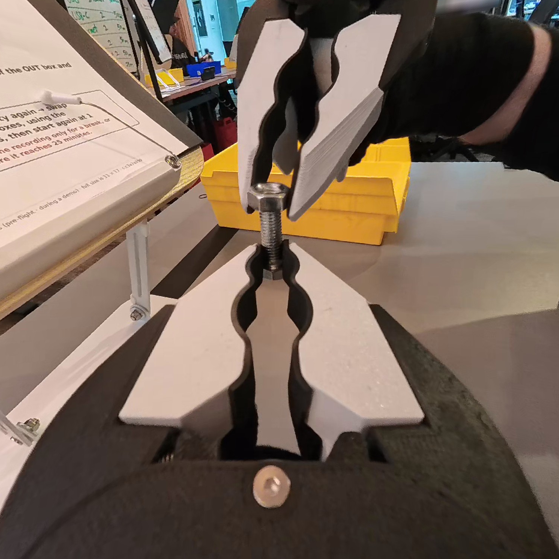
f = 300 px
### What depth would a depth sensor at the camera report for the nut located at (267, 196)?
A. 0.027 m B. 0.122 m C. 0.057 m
B

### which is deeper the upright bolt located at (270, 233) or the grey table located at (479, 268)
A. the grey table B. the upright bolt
A

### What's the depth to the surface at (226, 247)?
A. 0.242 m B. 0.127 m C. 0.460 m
C

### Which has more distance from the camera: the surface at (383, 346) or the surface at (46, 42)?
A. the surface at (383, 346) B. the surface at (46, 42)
B

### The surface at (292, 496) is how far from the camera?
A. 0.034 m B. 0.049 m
B

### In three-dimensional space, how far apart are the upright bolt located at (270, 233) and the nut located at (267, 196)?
0.016 m

